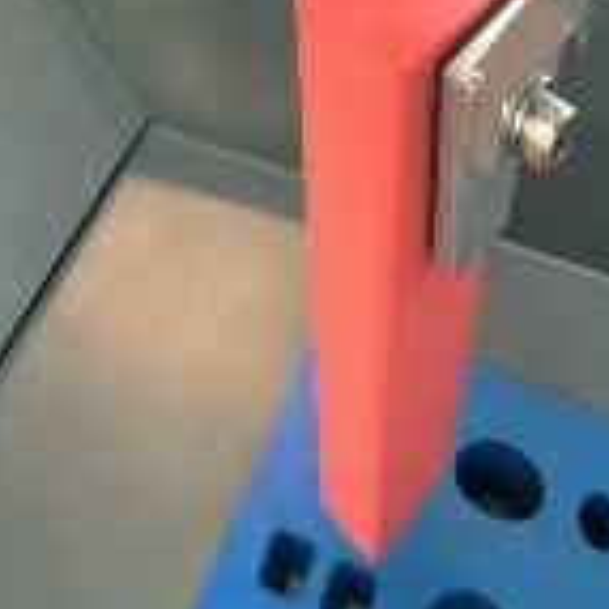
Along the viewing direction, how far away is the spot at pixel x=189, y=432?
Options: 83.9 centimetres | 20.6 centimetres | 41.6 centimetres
41.6 centimetres
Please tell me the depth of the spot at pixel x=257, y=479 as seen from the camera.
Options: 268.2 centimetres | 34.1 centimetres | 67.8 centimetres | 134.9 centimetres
34.1 centimetres
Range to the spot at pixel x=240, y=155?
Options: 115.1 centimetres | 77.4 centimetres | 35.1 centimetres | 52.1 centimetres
52.1 centimetres
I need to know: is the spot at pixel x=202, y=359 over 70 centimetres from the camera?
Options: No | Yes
No
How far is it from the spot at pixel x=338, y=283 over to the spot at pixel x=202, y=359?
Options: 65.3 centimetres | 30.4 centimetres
30.4 centimetres
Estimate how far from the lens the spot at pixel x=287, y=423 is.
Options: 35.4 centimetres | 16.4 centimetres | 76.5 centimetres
35.4 centimetres
